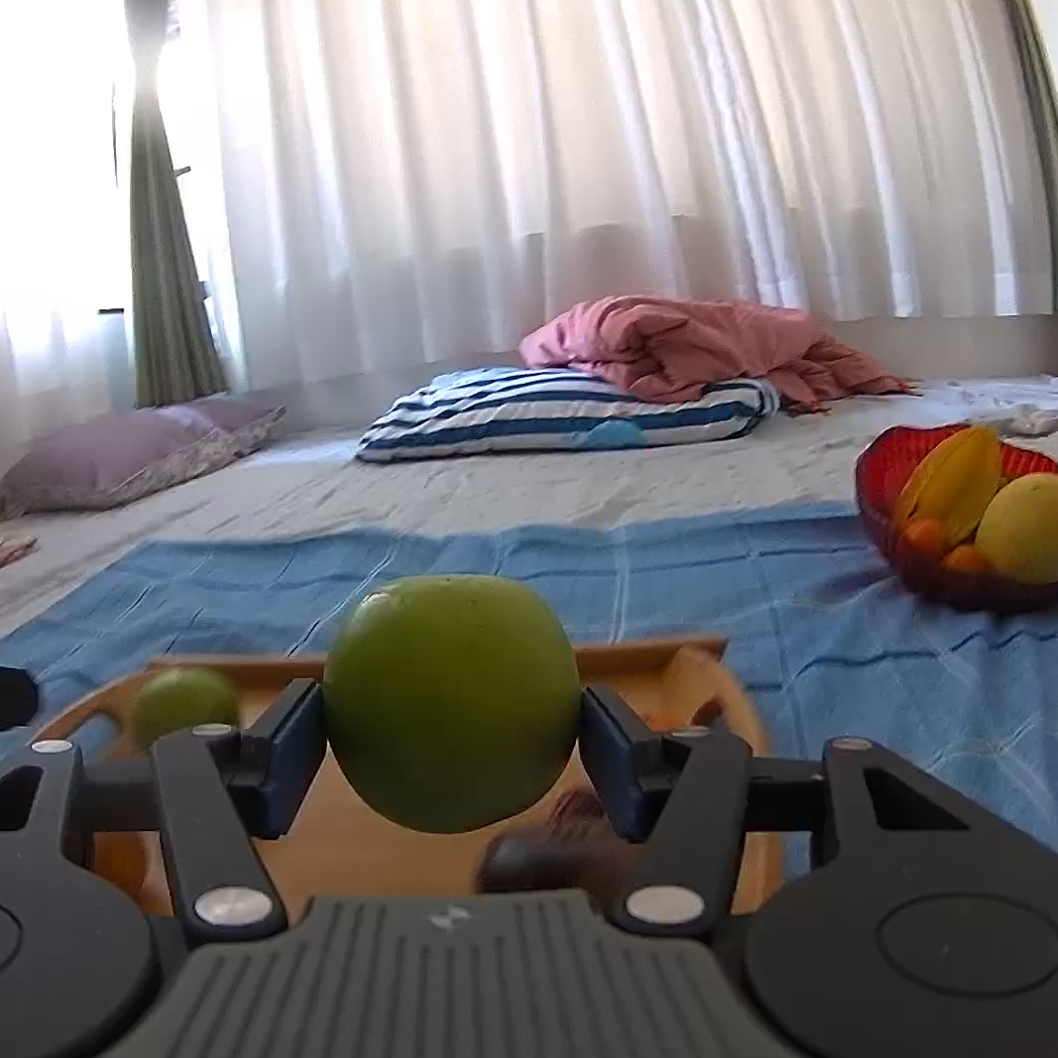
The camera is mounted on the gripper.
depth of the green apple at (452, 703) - 12.2 centimetres
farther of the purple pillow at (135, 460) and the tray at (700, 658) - The purple pillow
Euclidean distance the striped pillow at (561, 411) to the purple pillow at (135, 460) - 82.2 centimetres
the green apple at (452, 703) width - 4.5 centimetres
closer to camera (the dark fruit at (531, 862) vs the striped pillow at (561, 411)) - The dark fruit
